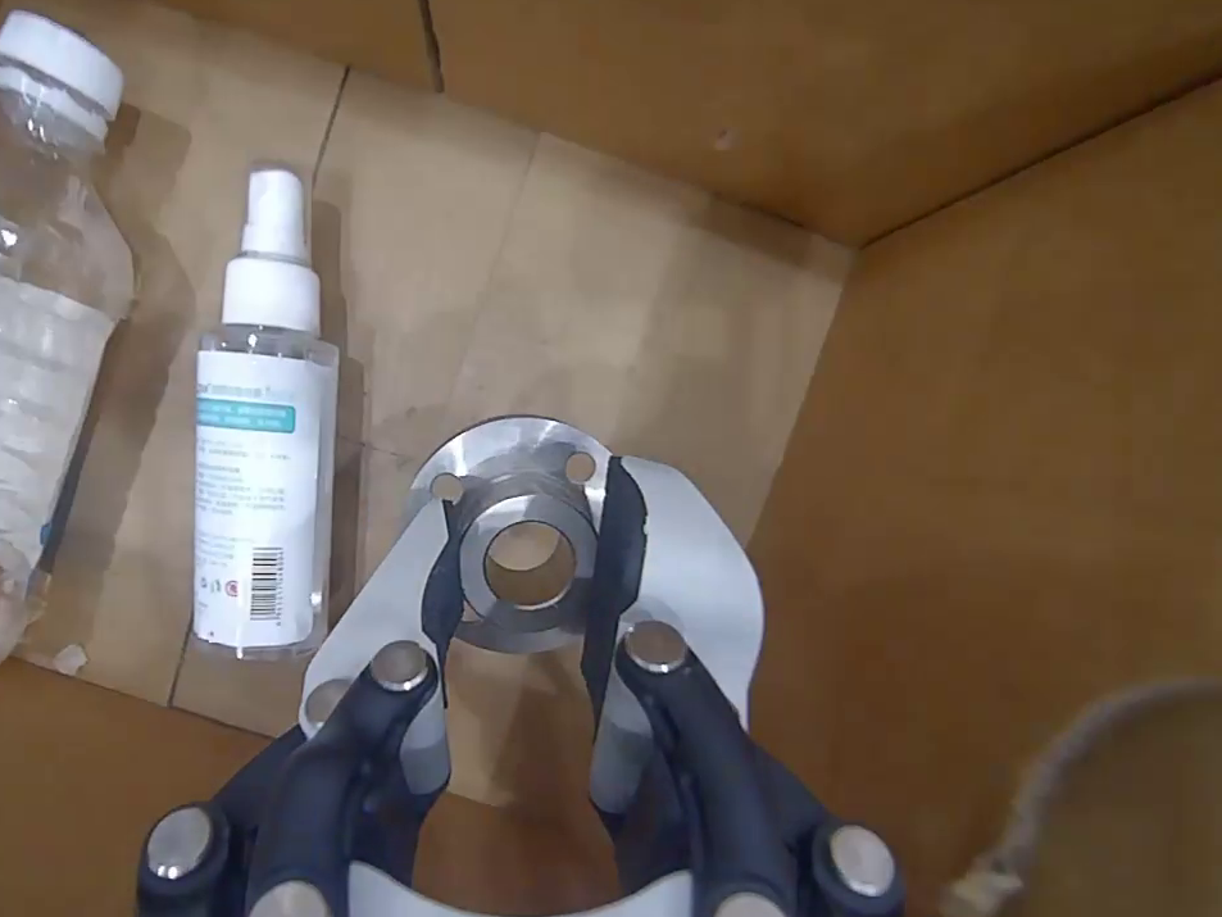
Prompt: If the round metal flange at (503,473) were knocked directly away from the bottle at (264,479), would it slide toward the right or left edge of the picture?
Response: right

Prompt: If I nudge the bottle at (264,479) closer to the round metal flange, which way does it travel in the photo, left or right?
Response: right

